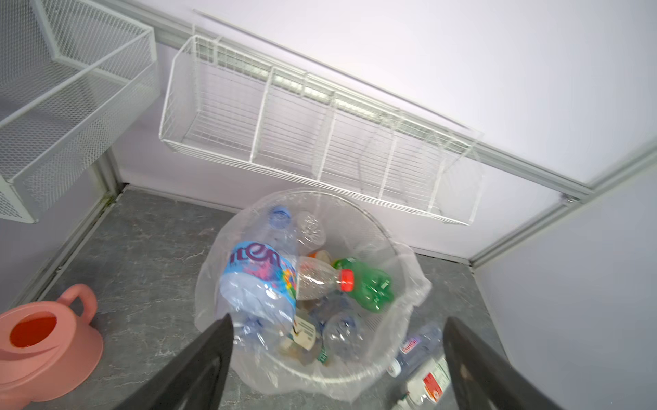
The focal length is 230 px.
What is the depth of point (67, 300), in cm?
33.1
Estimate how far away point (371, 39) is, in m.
0.381
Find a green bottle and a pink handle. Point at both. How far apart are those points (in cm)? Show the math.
Green bottle: at (373, 292), depth ≈ 34.8 cm
Pink handle: at (80, 291), depth ≈ 35.2 cm
Offset across the image ≈ 44.5 cm
Depth offset = 35.2 - 34.8 = 0.4 cm
Distance = √(offset across the image² + depth offset²) = √(44.5² + 0.4²) = 44.5 cm
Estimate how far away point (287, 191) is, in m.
0.379
